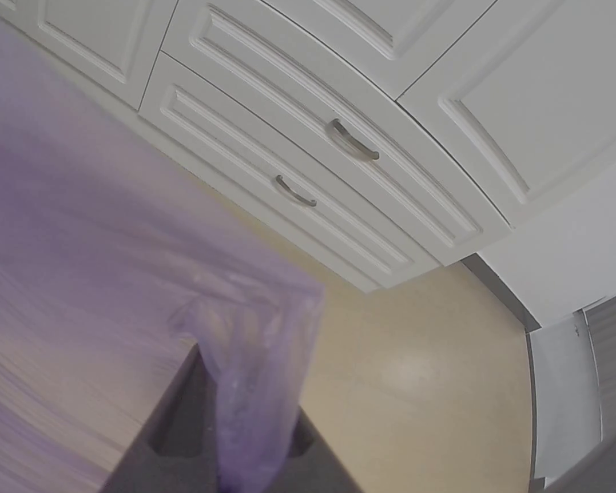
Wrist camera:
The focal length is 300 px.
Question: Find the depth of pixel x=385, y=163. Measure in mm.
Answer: 558 mm

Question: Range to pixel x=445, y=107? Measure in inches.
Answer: 18.1 in

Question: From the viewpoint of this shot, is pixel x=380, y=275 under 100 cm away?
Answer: Yes

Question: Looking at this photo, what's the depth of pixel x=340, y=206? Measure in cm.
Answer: 67.0 cm

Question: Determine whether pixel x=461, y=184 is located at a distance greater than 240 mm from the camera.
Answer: Yes

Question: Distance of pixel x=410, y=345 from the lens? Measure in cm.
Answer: 102.2 cm

